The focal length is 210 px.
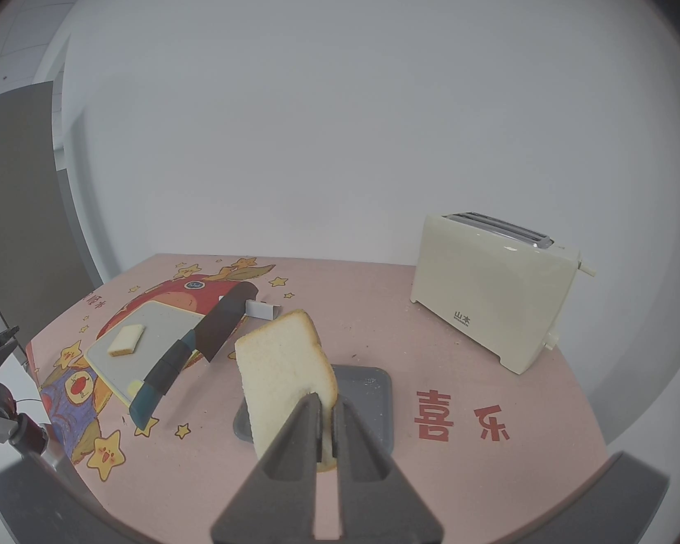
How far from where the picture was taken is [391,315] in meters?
0.35

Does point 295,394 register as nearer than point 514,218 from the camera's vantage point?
Yes

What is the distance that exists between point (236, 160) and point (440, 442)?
668 millimetres

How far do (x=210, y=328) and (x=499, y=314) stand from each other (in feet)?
1.26

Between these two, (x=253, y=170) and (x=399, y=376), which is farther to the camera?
(x=253, y=170)

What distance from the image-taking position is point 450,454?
15.0 centimetres

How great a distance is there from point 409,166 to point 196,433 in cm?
56.2

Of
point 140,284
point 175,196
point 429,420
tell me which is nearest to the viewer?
point 429,420

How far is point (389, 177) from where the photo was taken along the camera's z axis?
1.449ft

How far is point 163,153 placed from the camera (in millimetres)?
502

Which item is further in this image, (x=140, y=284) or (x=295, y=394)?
(x=140, y=284)

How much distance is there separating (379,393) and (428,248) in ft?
0.73

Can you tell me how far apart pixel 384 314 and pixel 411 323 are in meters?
0.05

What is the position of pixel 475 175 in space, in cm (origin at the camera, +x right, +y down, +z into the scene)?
(29.0, -20.9, 39.7)

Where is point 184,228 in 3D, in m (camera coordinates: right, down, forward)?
(-0.520, -0.155, 0.610)

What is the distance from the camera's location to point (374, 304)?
378 mm

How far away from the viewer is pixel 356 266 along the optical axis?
20.37 inches

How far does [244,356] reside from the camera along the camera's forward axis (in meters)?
0.10

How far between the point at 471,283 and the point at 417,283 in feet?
0.34

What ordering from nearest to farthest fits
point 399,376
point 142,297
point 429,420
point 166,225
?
point 429,420
point 399,376
point 142,297
point 166,225

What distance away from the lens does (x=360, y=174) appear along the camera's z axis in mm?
450

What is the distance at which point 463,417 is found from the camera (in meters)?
0.18

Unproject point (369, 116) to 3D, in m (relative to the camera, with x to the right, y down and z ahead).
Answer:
(0.064, -0.326, 0.393)
